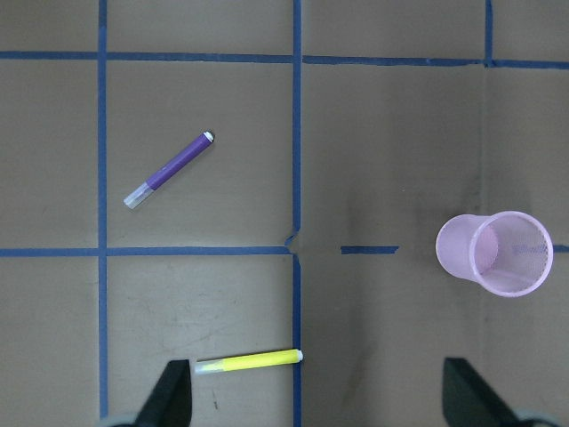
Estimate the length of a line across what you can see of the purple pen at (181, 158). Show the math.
Physical size ≈ 13.7 cm
Opposite edges: (126, 205), (212, 133)
Size in the image = √((212 - 126)² + (205 - 133)²) = 112 px
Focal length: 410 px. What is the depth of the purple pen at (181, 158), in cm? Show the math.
Depth = focal length × physical size / size in the image = 410 × 13.7 / 112 = 50.2 cm
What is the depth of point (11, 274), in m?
0.500
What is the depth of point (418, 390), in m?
0.525
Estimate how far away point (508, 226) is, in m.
0.475
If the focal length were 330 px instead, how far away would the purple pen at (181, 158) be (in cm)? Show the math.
Depth = focal length × physical size / size in the image = 330 × 13.7 / 112 = 40.4 cm
